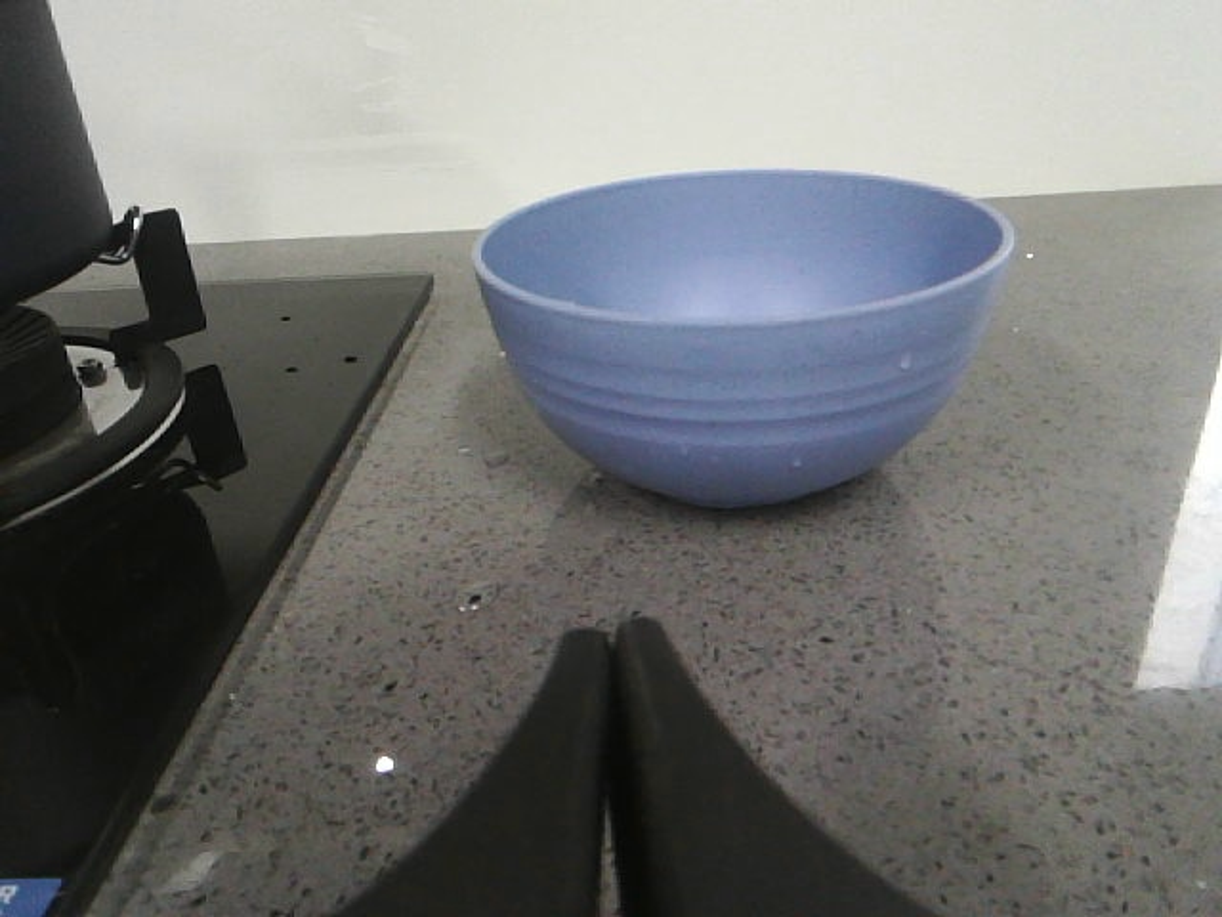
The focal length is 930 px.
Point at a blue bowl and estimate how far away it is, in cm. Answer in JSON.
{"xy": [745, 335], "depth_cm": 20.2}
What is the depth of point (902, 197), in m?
0.300
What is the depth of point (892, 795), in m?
0.181
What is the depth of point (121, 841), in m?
0.178
